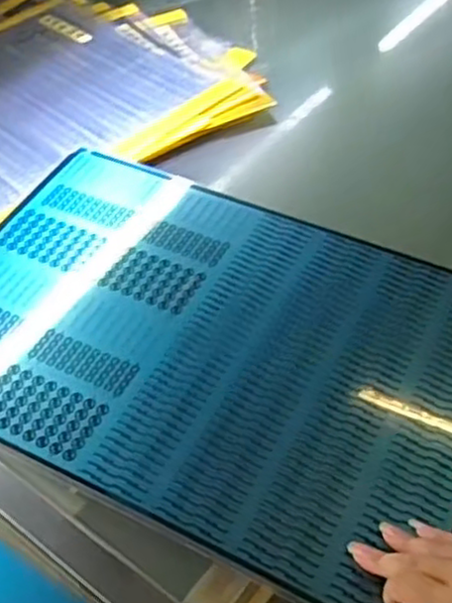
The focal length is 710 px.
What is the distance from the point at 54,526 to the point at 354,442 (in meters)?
0.242

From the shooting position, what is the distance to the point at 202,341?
2.080 feet

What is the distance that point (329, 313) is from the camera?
2.150 ft

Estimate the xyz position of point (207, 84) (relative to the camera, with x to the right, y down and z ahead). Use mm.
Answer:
(-23, -265, 891)

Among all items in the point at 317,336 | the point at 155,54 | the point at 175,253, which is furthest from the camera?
the point at 155,54

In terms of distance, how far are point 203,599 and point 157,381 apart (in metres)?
0.186

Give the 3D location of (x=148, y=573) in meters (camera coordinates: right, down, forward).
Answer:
(-0.055, 0.194, 0.498)

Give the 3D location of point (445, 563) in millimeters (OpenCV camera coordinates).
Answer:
(138, 165, 448)

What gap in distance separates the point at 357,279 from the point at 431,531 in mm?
258

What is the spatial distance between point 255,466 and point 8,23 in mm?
782

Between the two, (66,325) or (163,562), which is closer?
(163,562)

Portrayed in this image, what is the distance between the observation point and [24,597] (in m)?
0.501

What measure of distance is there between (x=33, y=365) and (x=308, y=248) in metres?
0.289

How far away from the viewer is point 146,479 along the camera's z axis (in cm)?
54.3

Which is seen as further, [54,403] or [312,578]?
[54,403]

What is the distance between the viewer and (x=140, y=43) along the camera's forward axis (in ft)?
3.172

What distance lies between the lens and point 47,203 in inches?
29.67

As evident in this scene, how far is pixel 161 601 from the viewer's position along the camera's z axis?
1.585 feet

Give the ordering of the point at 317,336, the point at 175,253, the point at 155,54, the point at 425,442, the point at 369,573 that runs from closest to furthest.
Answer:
the point at 369,573, the point at 425,442, the point at 317,336, the point at 175,253, the point at 155,54

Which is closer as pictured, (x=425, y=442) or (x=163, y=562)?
(x=163, y=562)

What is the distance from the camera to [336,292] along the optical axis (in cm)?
67.3

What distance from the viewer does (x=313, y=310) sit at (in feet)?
2.164

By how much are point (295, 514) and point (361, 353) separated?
0.536 feet
